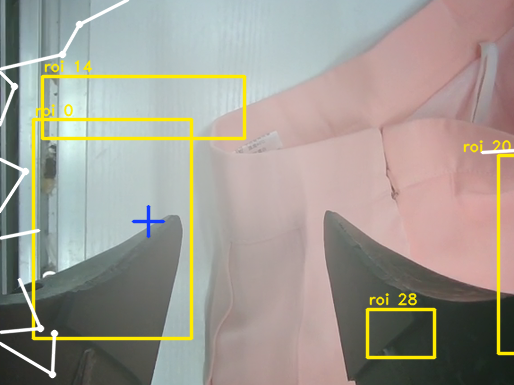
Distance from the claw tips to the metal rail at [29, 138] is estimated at 0.120 m.
